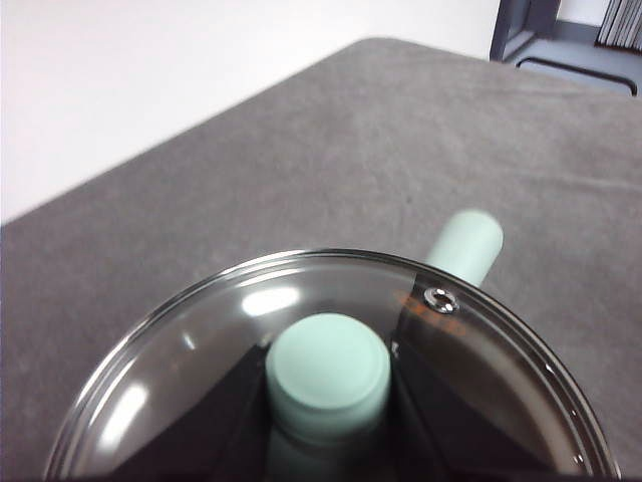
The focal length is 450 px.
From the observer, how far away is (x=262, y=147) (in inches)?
20.46

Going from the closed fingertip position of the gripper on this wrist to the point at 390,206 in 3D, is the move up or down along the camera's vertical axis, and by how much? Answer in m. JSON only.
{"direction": "up", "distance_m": 0.064}

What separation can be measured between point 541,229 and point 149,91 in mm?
422

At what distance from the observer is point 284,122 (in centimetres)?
56.1

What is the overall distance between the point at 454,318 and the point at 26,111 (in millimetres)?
420

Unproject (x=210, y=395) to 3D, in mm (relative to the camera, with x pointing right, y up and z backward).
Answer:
(-23, -30, -90)

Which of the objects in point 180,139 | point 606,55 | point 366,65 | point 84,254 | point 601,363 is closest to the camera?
point 601,363

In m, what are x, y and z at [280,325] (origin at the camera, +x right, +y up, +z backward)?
(-0.019, -0.034, -0.181)

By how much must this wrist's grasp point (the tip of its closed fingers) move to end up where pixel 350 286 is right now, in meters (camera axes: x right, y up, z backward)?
(0.008, 0.011, -0.063)

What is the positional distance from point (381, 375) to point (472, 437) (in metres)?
0.031

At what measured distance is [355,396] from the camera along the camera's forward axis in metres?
0.100

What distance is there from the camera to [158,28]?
0.472 metres

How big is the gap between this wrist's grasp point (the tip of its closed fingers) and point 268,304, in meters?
0.066

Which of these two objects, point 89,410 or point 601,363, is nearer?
point 89,410

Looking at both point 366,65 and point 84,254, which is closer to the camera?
point 84,254

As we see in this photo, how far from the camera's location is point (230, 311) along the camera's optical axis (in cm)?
17.9

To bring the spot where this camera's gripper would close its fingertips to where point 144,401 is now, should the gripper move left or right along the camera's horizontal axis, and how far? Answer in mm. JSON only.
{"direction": "left", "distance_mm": 64}

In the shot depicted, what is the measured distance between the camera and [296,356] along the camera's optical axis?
0.108 m

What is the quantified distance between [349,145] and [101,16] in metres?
0.272

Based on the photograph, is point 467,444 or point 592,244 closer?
point 467,444

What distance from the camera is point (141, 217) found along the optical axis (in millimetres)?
434

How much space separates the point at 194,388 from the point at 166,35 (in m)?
0.433

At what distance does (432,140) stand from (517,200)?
0.128 metres

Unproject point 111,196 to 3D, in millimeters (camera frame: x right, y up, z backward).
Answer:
(-217, 45, -458)

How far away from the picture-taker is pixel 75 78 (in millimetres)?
429

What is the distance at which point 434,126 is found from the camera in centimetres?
54.9

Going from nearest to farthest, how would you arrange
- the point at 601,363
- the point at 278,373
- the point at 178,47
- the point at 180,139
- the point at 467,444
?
the point at 467,444 → the point at 278,373 → the point at 601,363 → the point at 178,47 → the point at 180,139
